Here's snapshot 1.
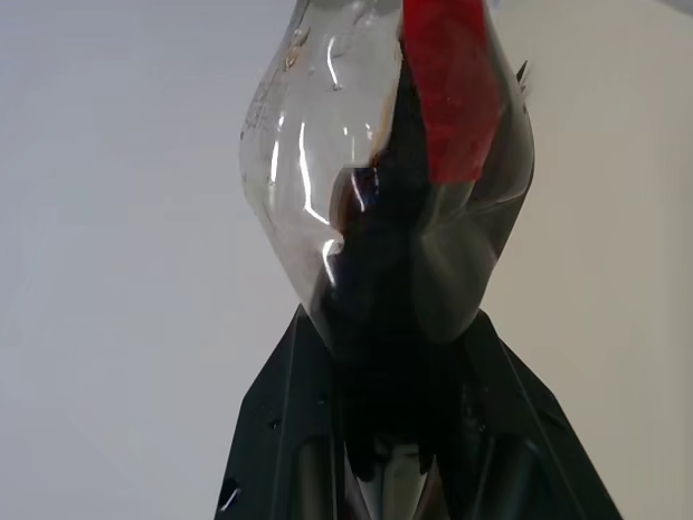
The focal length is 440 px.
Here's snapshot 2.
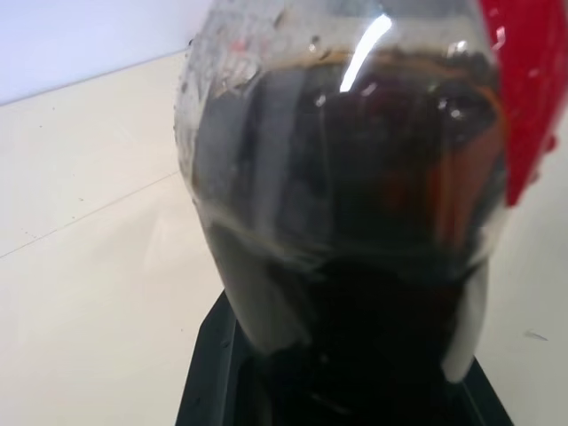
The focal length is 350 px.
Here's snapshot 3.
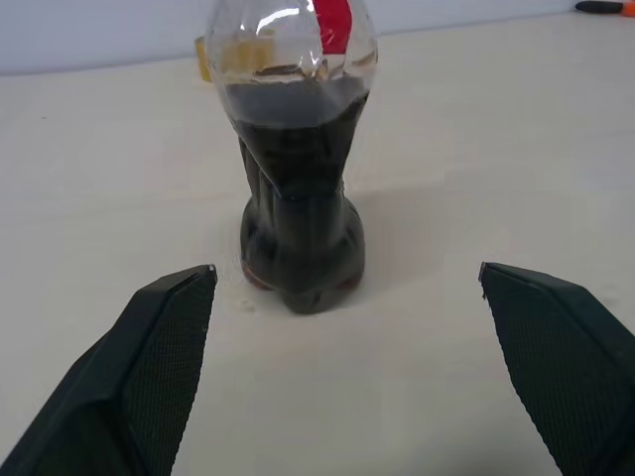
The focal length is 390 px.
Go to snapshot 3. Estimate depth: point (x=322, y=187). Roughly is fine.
5 inches.

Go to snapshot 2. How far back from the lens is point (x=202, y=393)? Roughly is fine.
2 inches.

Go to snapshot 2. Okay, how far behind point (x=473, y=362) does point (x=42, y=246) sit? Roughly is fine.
5 inches.

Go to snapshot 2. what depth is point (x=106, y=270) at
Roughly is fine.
7 inches.

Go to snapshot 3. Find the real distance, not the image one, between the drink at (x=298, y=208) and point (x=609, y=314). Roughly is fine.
4 inches.

